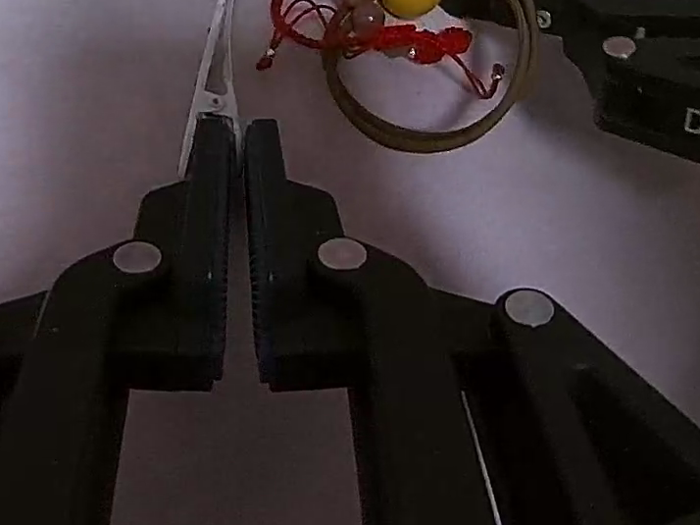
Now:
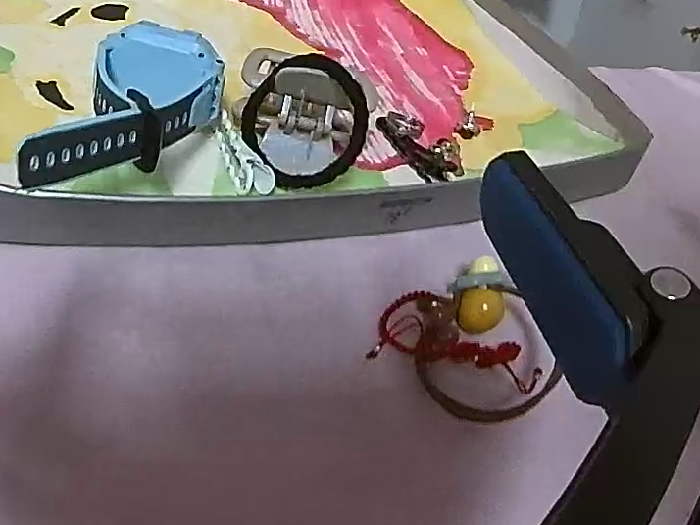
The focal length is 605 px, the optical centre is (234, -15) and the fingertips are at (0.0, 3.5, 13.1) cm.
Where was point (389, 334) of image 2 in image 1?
[284, 23]
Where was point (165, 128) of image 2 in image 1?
out of view
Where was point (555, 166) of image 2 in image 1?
out of view
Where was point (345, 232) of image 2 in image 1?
out of view
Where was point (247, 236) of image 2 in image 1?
out of view
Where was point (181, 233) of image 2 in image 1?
out of view
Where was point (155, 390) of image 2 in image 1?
out of view
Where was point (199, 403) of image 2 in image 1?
[25, 141]
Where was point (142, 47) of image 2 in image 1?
out of view
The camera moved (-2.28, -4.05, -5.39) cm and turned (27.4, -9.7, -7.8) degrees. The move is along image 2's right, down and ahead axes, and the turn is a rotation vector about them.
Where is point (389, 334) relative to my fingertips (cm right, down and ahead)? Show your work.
In image 1: (284, 23)
Lens distortion: too large to triangulate
Estimated depth ≈ 17.9 cm
Right of the camera ≈ 5.3 cm
Down from the camera ≈ 12.0 cm
Offset = (right, down, depth) − fingertips = (5.3, 12.0, 17.9) − (0.0, 3.5, 13.1) = (5.3, 8.5, 4.8) cm
Between the fingers? no
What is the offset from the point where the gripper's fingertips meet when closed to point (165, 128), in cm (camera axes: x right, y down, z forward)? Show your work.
In image 1: out of view, so can't triangulate
Estimated depth ≈ 21.3 cm
Right of the camera = (x − centre x) × depth / focal length = (165 − 234) × 21.3 / 605 = -2.4 cm
Down from the camera = (y − centre y) × depth / focal length = (128 − (-15)) × 21.3 / 605 = 5.0 cm
Offset = (right, down, depth) − fingertips = (-2.4, 5.0, 21.3) − (0.0, 3.5, 13.1) = (-2.4, 1.5, 8.2) cm
Between the fingers? no
